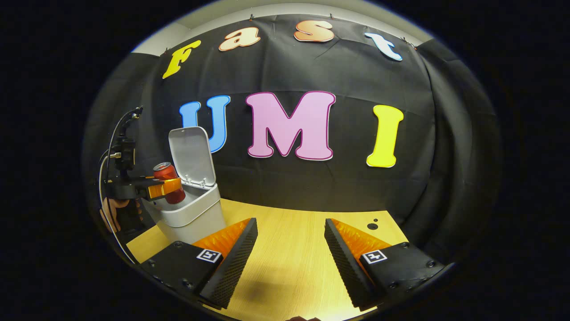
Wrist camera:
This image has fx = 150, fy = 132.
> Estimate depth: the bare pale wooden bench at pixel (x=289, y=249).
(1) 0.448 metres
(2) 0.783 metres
(1) 0.448 metres
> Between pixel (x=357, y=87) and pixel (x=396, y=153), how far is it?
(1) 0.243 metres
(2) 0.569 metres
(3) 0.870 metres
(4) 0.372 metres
(4) 0.372 metres
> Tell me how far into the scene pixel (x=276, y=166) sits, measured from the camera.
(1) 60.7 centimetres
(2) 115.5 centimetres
(1) 60.7 centimetres
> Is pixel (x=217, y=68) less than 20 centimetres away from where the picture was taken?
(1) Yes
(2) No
(2) No
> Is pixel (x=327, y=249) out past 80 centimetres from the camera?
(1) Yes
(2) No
(2) No
